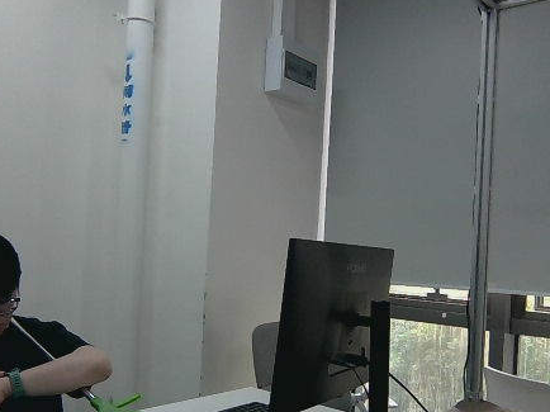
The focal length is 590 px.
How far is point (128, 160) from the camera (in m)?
2.641
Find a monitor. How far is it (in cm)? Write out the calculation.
Pixel: (333, 318)
Edges: (329, 400), (348, 245)
Size in pixels = sqrt((348 - 329)^2 + (400 - 245)^2) = 156 px
Actual size ≈ 31.9 cm
Depth = focal length * actual size / size in pixels = 590 * 31.9 / 156 = 120.6 cm
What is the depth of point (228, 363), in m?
2.575
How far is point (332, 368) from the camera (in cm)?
119.4
